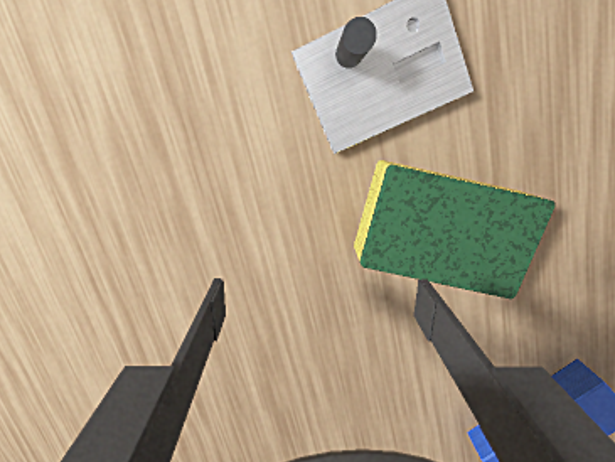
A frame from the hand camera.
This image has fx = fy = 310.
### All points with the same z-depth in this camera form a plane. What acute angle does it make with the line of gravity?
71°

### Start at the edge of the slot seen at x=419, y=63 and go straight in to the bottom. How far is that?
0.6cm

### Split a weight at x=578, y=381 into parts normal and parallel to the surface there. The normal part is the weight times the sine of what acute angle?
0°

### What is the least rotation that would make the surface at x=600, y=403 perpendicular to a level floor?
90°

